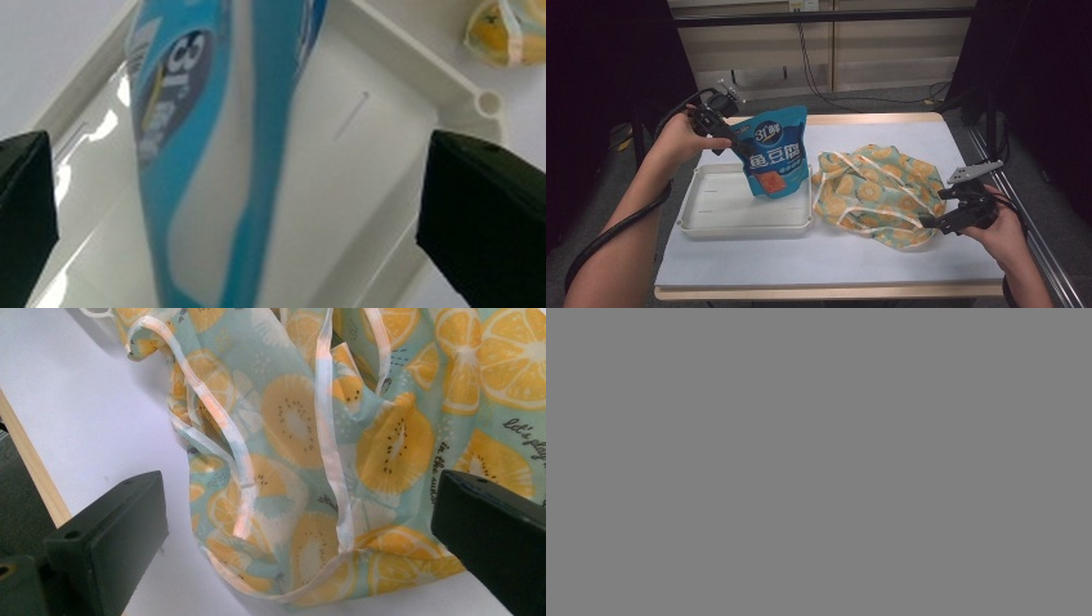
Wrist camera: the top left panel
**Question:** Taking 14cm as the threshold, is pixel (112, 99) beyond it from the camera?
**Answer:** Yes

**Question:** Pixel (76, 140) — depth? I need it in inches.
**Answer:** 11.0in

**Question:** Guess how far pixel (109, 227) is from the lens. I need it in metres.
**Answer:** 0.279m

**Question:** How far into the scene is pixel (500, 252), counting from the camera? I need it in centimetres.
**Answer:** 8.6cm

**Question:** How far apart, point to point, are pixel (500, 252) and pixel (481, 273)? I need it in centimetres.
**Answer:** 0.7cm

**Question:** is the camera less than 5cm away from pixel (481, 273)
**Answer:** No

